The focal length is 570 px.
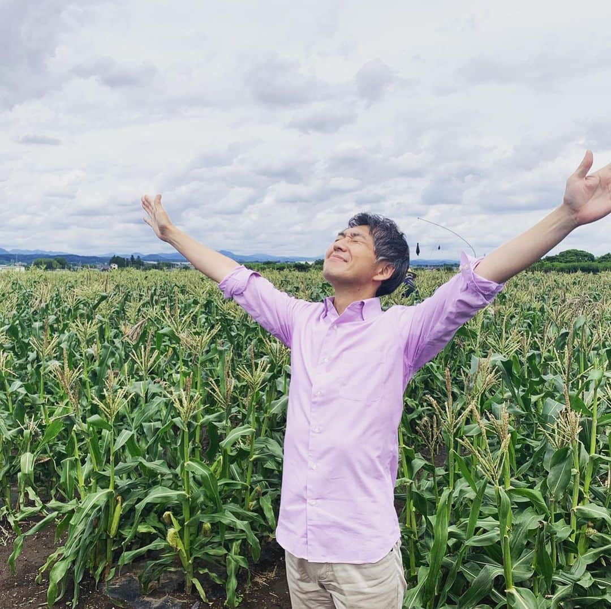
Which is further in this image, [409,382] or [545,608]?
[409,382]

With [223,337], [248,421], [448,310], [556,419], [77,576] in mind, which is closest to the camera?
[448,310]

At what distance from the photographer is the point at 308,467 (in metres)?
2.28

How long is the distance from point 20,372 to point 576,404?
5006 millimetres

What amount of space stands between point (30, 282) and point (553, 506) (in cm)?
1696

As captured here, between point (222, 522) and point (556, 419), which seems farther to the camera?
point (222, 522)

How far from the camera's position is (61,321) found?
8000 mm

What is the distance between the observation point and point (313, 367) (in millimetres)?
2441

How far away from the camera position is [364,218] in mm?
2645

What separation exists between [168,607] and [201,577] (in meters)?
0.33

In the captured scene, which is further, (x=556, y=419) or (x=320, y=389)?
(x=556, y=419)

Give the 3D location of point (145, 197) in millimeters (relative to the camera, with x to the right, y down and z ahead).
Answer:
(-941, -626, 3365)

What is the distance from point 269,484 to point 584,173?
126 inches

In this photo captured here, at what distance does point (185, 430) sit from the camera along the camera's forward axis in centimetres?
324

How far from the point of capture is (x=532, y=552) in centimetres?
306

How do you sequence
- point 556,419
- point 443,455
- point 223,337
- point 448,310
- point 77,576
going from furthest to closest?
1. point 223,337
2. point 443,455
3. point 77,576
4. point 556,419
5. point 448,310

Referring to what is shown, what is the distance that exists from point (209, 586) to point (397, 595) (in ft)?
6.21

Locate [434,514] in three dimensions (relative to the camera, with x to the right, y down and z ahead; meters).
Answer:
(0.84, 1.37, 3.75)

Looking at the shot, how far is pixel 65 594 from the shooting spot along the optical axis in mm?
3717

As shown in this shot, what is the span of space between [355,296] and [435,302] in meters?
0.42

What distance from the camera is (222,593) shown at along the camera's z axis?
3752 mm

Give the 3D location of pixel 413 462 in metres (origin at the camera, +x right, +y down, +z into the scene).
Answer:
(0.65, 0.94, 3.42)

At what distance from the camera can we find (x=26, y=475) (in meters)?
3.99
